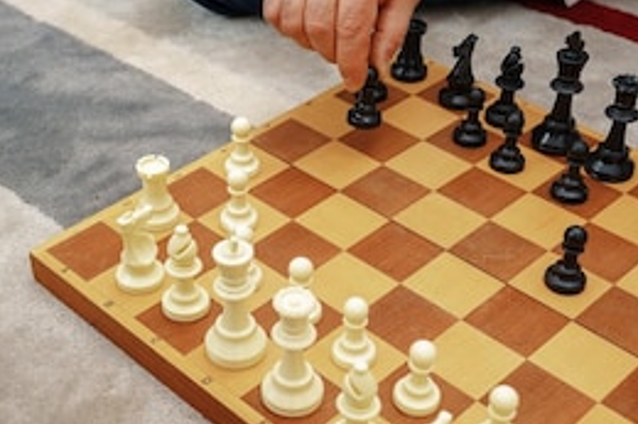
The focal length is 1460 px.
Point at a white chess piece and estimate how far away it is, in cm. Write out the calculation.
Location: (236, 307)
Edges: (234, 234), (236, 368)
Apparent span = √((236 - 234)² + (368 - 234)²) = 134 px
True span ≈ 8.8 cm
Distance from the camera = focal length · true span / apparent span = 1460 · 8.8 / 134 = 95.9 cm
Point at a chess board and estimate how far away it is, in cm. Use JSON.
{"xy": [482, 329], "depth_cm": 97.0}
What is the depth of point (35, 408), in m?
0.979
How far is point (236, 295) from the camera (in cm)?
95.1
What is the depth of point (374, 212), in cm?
107.2
